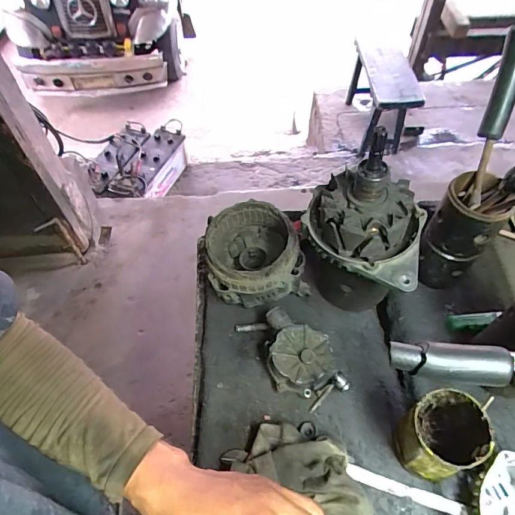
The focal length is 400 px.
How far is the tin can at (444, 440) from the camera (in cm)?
44.2
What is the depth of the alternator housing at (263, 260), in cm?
59.0
